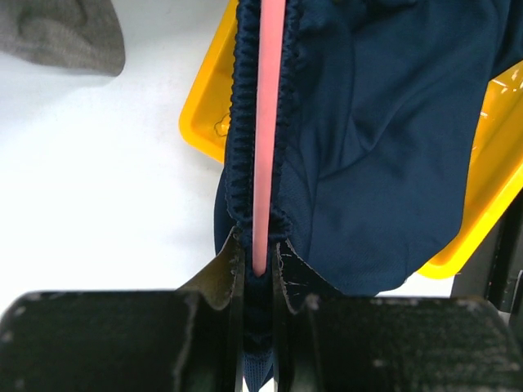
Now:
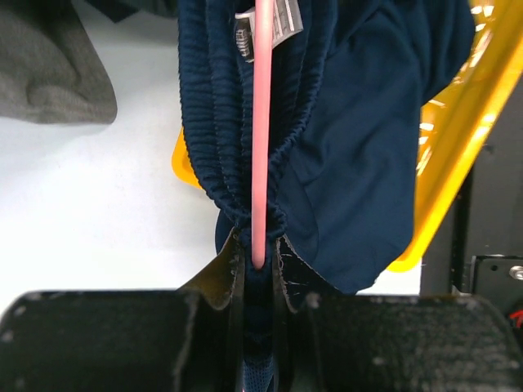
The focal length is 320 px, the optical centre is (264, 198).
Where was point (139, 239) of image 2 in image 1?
[136, 209]
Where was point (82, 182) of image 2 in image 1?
[81, 140]
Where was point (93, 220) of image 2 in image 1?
[89, 183]
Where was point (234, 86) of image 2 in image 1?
moved
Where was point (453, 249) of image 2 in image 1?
[496, 259]
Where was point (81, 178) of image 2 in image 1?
[79, 135]
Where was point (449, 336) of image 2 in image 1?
on the gripper
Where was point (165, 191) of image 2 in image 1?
[170, 158]
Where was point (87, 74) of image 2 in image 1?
[94, 15]
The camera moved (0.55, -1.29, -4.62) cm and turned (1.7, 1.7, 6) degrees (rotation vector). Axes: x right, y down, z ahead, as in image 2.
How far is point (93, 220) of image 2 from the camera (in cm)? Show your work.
Same point in image 1: (89, 183)
Lens distortion: small
Without the rotation = (89, 183) rotated by (-1.7, -1.7, -6) degrees = (76, 211)
Disparity in x = 76 - 93 = -17 px
Pixels from centre = 76 - 264 = -188 px
Depth = (focal length · move right - pixels from centre · move ahead) / disparity = (320 · 0.55 - (-188) · (-4.62)) / (-17) = (176 - 868.56) / (-17) = -692.56 / (-17) = 40.7 cm
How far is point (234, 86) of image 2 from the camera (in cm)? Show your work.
Same point in image 1: it moved, so can't triangulate
Depth ≈ 13.8 cm
